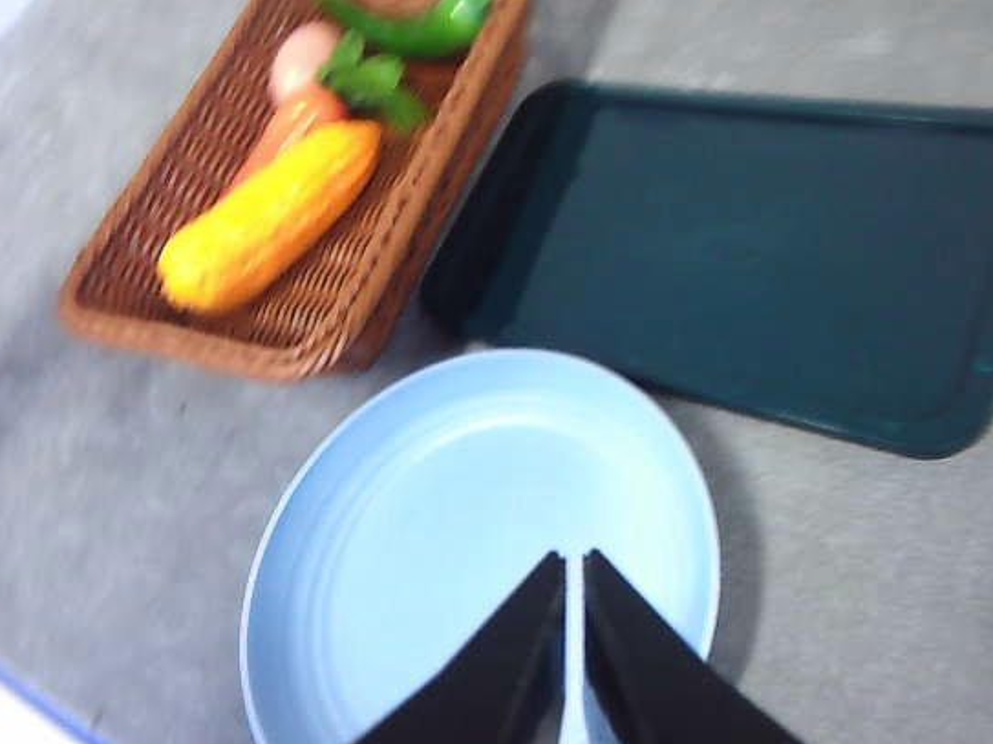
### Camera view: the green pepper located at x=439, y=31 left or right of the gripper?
left

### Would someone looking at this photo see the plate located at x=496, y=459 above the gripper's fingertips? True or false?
True.

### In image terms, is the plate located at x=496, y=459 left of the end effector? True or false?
True.

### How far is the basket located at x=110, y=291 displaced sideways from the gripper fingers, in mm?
left: 241

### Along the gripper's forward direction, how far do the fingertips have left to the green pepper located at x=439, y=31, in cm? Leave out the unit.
36.4

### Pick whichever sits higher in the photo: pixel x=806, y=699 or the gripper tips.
The gripper tips.

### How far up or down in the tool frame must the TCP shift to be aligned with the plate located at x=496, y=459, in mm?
down: 93

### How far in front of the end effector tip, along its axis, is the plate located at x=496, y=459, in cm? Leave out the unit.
21.9

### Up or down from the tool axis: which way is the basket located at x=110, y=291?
down

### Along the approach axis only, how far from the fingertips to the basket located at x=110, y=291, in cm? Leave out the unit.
31.7

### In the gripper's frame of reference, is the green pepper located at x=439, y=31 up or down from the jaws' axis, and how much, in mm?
up: 83

